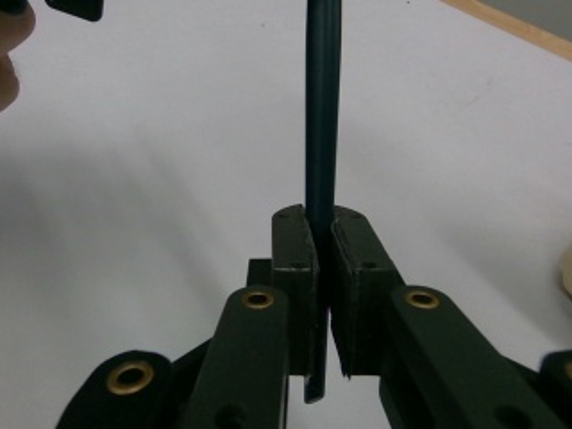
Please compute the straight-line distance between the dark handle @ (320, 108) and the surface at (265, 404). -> 5.6 centimetres
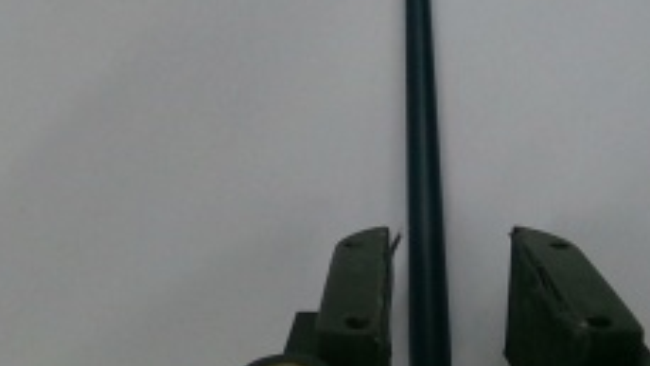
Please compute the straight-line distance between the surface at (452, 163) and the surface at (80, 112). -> 8.3 centimetres
